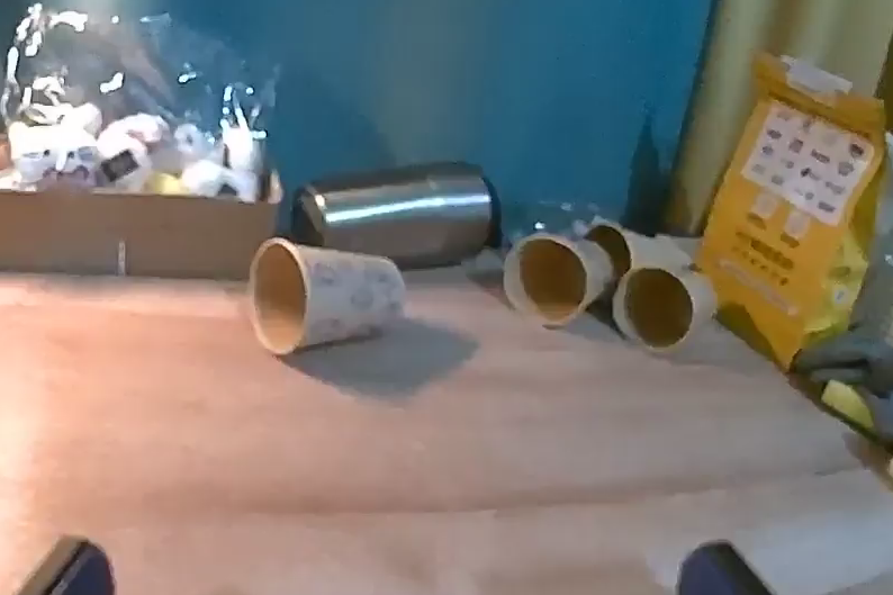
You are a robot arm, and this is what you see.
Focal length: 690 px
Sliding the camera sideways to centre the paper cup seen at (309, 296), which way should it move, left or right? left
Starting from the centre of the picture, which direction leads away from the paper cup, left or right? right
For someone being photographed and looking back at this camera, is the cardboard box seen at (65, 230) on their left or right? right
